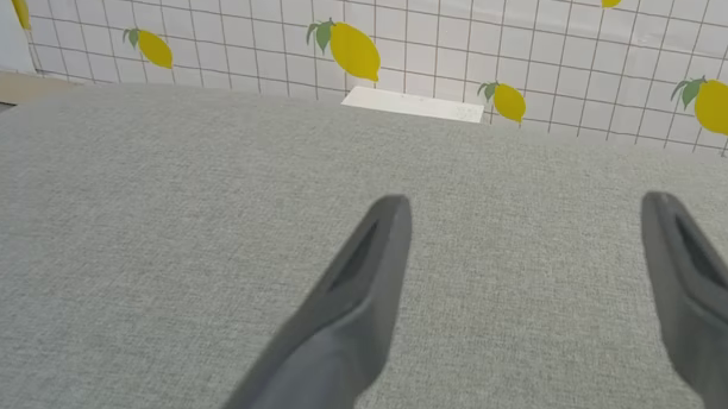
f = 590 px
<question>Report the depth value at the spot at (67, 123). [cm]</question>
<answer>around 43.6 cm</answer>
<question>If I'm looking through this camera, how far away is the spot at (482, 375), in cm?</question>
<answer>around 23.0 cm</answer>
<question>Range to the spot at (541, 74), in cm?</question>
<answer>around 86.0 cm</answer>
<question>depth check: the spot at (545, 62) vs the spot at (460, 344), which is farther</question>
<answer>the spot at (545, 62)</answer>
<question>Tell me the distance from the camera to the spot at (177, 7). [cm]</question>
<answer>around 99.0 cm</answer>
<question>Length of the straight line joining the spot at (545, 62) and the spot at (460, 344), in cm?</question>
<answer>around 70.8 cm</answer>
